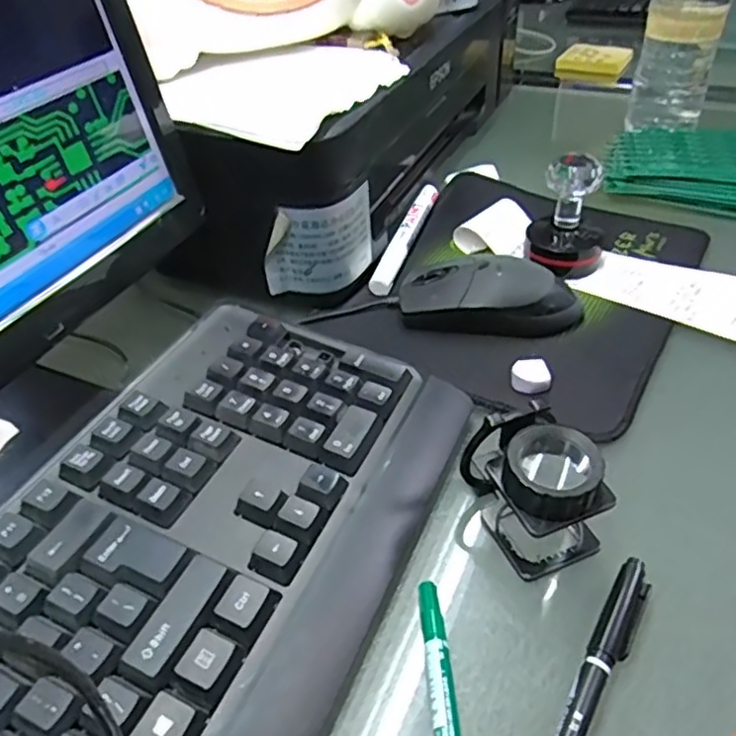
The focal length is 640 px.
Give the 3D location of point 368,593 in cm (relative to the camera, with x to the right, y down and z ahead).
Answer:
(0.0, 9.2, 26.0)

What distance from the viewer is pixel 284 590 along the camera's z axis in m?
0.253

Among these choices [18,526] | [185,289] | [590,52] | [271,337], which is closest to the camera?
[18,526]

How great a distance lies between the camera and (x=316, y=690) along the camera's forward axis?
23.3 cm

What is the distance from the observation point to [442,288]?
15.70 inches

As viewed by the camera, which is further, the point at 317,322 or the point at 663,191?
the point at 663,191

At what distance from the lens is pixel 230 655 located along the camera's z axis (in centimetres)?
22.6

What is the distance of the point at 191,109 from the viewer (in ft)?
1.263

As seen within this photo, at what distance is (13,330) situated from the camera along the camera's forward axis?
295 mm

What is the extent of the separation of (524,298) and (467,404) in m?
0.083

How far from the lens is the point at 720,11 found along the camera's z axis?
1.722 ft

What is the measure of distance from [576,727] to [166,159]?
33.9 centimetres

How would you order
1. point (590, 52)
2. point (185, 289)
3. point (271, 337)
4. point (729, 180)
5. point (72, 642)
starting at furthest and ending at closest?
point (590, 52) → point (729, 180) → point (185, 289) → point (271, 337) → point (72, 642)

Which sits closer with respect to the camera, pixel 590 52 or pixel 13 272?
pixel 13 272

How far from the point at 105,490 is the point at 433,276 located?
235mm

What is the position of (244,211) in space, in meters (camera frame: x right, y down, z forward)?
(-0.078, -0.099, 0.401)

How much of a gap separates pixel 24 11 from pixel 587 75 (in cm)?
61.0

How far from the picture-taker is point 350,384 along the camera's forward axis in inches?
12.92

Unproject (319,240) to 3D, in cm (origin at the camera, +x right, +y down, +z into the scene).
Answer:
(-3.0, -7.9, 39.6)

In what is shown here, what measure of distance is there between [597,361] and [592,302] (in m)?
0.067

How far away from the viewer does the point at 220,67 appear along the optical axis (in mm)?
425

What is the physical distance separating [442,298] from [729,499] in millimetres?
187

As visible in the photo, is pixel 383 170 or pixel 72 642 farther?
pixel 383 170
